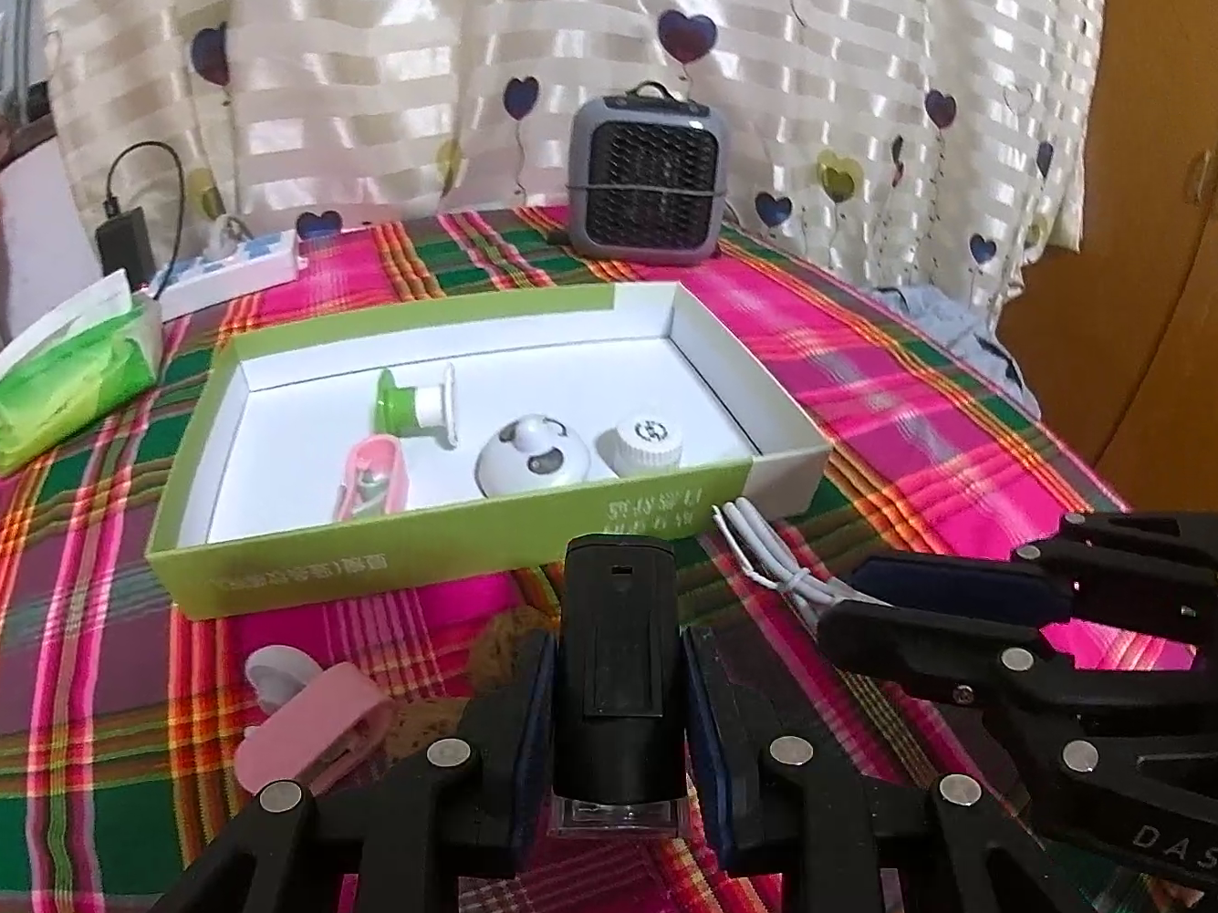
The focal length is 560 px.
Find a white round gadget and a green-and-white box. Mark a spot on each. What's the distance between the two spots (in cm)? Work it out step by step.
White round gadget: at (532, 455), depth ≈ 19.7 cm
Green-and-white box: at (253, 406), depth ≈ 23.6 cm
Gap across the image ≈ 15.5 cm
Depth gap = 23.6 − 19.7 = 3.9 cm
Distance = √(gap across the image² + depth gap²) = √(15.5² + 3.9²) = 16.0 cm
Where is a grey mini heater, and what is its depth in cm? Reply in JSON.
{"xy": [649, 159], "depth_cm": 34.8}
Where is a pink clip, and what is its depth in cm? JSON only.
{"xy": [375, 480], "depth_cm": 18.6}
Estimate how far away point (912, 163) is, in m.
0.644
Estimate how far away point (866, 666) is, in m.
0.117
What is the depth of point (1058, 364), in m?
0.746
